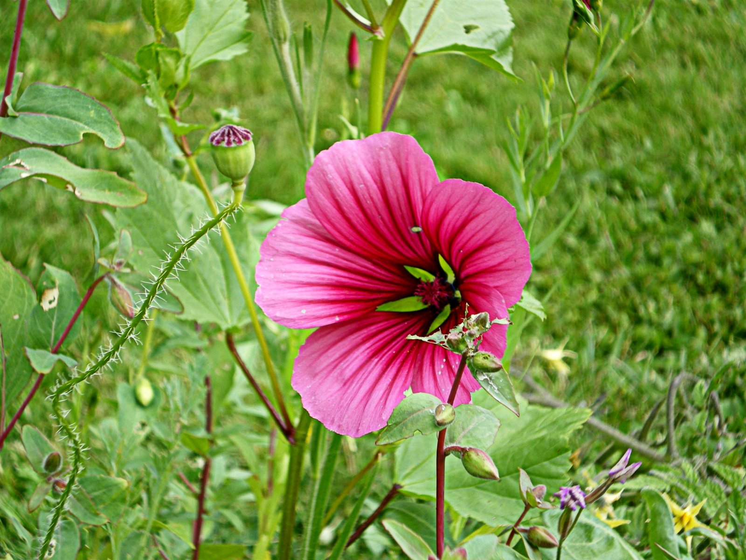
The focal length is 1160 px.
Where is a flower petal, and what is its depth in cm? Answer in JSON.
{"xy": [319, 276], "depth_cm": 35.5}
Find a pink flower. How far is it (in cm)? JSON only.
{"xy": [369, 273], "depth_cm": 36.4}
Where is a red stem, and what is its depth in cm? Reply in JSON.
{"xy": [261, 394], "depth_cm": 38.5}
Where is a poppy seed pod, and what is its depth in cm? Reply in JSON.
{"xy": [233, 152], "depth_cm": 34.5}
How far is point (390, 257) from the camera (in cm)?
36.4
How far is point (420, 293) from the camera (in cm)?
36.8
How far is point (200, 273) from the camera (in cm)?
43.1
